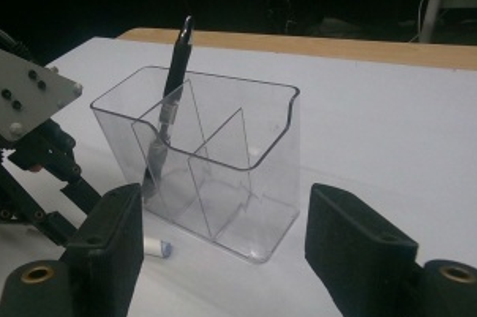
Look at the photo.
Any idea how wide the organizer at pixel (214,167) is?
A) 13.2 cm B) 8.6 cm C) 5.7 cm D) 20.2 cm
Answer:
A
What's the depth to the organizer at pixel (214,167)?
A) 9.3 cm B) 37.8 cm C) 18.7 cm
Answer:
C
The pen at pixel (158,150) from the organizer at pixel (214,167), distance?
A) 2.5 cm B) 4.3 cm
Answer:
B
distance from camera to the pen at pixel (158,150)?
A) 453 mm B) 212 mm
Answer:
B
